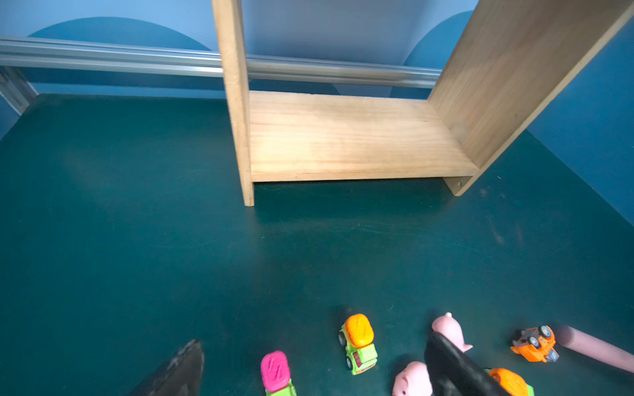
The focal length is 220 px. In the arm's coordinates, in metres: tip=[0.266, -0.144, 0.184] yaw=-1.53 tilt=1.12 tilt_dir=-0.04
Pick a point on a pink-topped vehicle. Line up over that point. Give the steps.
Pink-topped vehicle: pixel (276, 372)
Going straight down, the gripper lands at: (286, 375)
Offset right in the picture ~ -0.010 m
Offset up in the picture ~ 0.002 m
Picture right, in the arm's axes = (cos(yaw), sin(yaw)) = (cos(-1.53), sin(-1.53)) = (0.041, -0.999)
Picture up, in the arm's axes = (-sin(yaw), cos(yaw)) = (0.999, 0.041)
Move = offset right * picture right + offset up * picture up = -0.010 * (0.041, -0.999) + 0.002 * (0.999, 0.041) = (0.002, 0.010) m
New position = tip + move = (0.266, -0.144) + (0.002, 0.010) = (0.268, -0.134) m
Distance to move = sqrt(0.002**2 + 0.010**2) = 0.010 m
Lined up already (within 0.02 m)? 0.010 < 0.02, so yes
